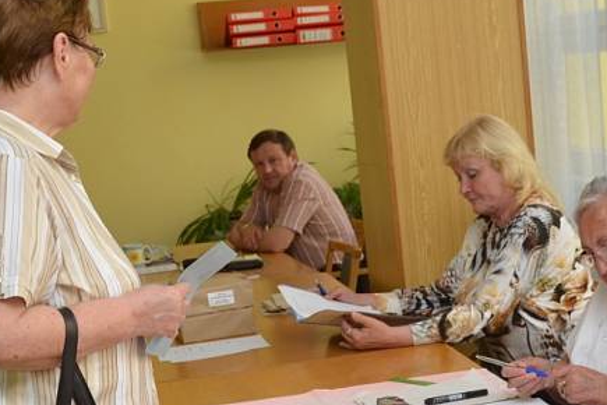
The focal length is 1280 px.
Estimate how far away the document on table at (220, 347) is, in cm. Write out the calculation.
Endpoints: (158, 356), (268, 342)
Real size ≈ 35.2 cm
Size in pixels = √((268 - 158)² + (356 - 342)²) = 111 px
Depth = focal length × real size / size in pixels = 1280 × 35.2 / 111 = 405.9 cm
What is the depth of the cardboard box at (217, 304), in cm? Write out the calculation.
Endpoints: (179, 329), (258, 329)
Real size ≈ 26.2 cm
Size in pixels = 258 - 179 = 79 px
Depth = focal length × real size / size in pixels = 1280 × 26.2 / 79 = 424.5 cm
